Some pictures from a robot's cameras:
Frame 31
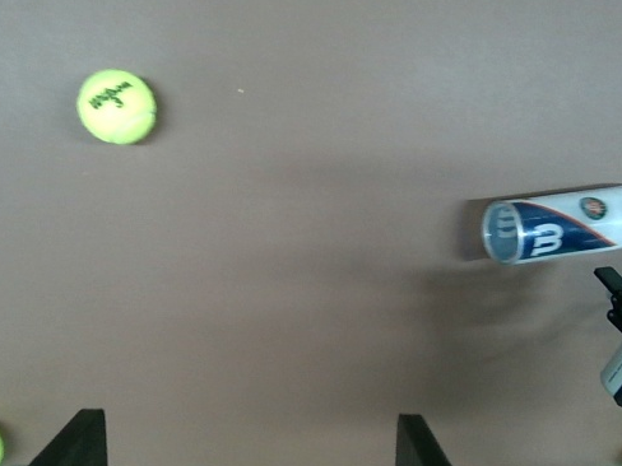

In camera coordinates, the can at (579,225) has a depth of 55.5 centimetres.
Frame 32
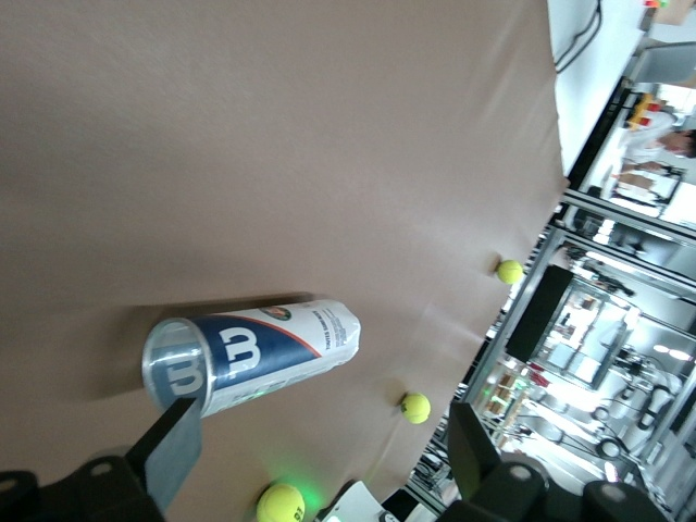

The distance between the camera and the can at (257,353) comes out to 31.8 centimetres.
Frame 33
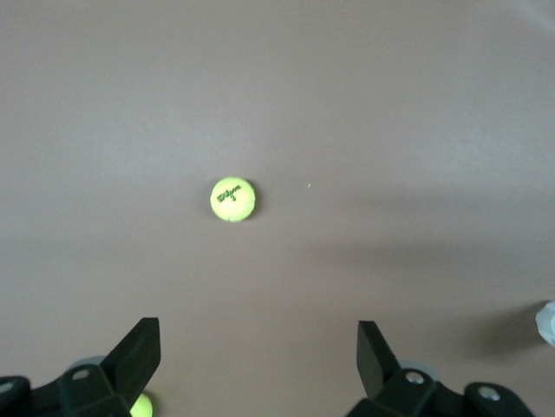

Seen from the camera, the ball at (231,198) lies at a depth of 50.1 centimetres.
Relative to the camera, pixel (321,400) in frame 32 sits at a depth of 61.6 centimetres.
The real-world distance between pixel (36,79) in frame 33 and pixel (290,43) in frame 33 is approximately 42.7 centimetres.
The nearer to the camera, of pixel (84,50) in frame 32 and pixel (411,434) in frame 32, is pixel (84,50) in frame 32.
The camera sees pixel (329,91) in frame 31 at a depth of 54.0 centimetres.
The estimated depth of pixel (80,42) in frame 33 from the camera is 54.7 centimetres.
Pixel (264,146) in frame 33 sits 55.3 centimetres from the camera.
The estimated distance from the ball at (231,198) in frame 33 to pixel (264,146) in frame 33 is 11.1 centimetres.
